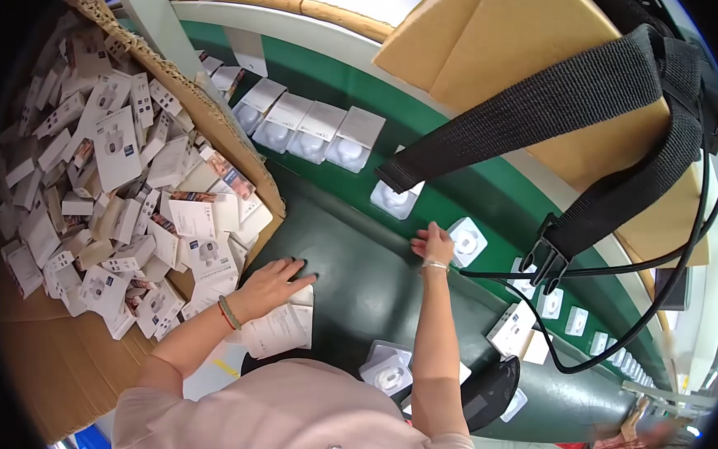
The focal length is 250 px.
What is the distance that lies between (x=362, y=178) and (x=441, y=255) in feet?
0.786

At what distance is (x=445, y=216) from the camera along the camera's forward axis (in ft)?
1.808

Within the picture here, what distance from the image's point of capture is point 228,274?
0.415 meters

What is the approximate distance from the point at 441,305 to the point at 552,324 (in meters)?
0.491

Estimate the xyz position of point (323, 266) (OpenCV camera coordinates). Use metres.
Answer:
(-0.077, 0.091, 0.543)

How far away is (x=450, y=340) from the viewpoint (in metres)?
0.352

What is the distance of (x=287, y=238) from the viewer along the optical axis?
53.1cm

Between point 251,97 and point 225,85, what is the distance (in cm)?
10.1

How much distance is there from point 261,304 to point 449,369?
30.9cm

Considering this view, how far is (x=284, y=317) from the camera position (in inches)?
17.35

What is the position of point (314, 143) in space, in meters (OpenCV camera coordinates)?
(-0.102, -0.186, 0.550)

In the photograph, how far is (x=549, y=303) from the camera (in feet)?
1.718

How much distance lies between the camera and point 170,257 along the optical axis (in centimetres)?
42.5

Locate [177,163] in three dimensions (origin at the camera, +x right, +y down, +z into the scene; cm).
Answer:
(-34.2, -11.7, 37.4)

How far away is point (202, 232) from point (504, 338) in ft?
2.309

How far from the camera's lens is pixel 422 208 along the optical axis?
1.787ft

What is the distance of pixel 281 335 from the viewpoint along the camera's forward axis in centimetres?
43.2

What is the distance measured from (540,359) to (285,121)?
912mm
